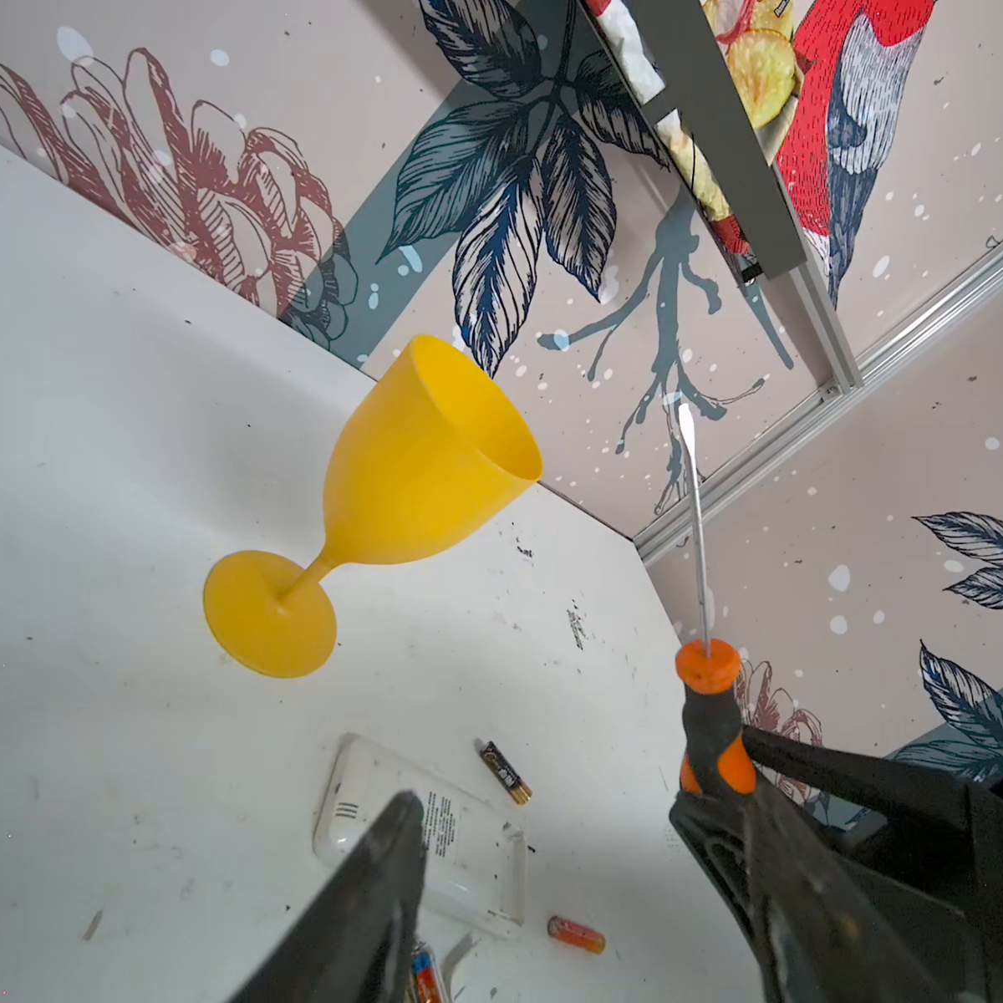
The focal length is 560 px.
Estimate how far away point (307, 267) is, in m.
0.516
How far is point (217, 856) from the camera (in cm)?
22.6
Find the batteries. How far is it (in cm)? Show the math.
Position in the image: (504, 770)
Endpoints: (479, 741), (527, 802)
Apparent size = √((527 − 479)² + (802 − 741)²) = 78 px
Actual size ≈ 4.9 cm
Distance = focal length × actual size ÷ apparent size = 560 × 4.9 ÷ 78 = 35.2 cm
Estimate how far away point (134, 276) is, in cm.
38.3
